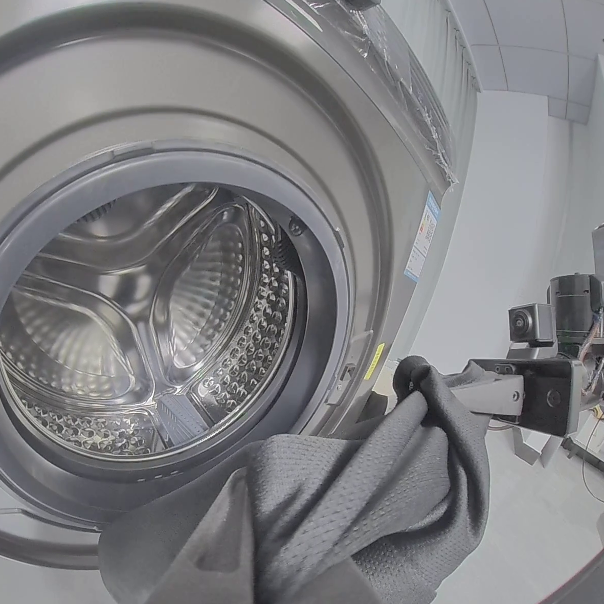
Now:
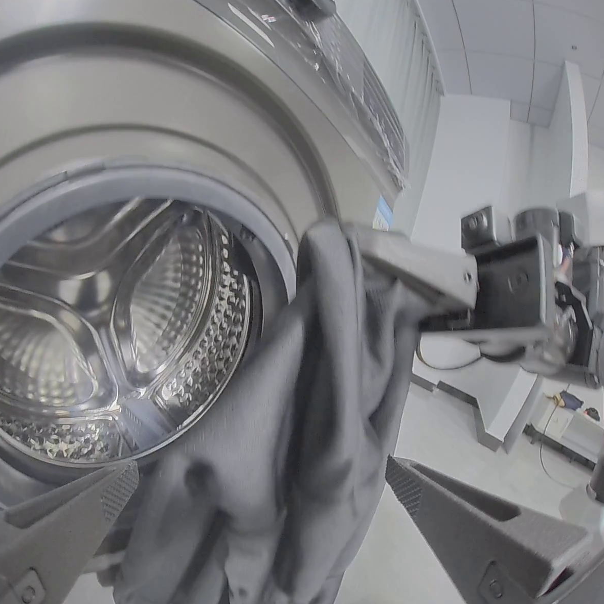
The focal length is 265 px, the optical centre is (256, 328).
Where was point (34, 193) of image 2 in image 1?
[78, 174]
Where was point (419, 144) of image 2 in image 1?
[458, 142]
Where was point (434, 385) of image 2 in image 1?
hidden
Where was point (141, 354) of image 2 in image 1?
[179, 351]
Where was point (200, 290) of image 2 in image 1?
[239, 288]
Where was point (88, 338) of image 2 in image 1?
[127, 333]
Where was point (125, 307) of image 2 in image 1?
[164, 303]
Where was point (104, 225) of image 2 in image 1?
[144, 222]
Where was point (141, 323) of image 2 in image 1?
[180, 321]
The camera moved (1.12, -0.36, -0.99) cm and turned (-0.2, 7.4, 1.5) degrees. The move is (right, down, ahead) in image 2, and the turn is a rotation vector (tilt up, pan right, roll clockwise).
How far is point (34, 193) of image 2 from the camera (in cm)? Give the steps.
Same point in image 1: (78, 174)
Lens distortion: too large to triangulate
Depth by eye ≈ 9.2 cm
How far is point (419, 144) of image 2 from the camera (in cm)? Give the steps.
Same point in image 1: (458, 142)
Lens distortion: too large to triangulate
Depth by eye ≈ 169.9 cm
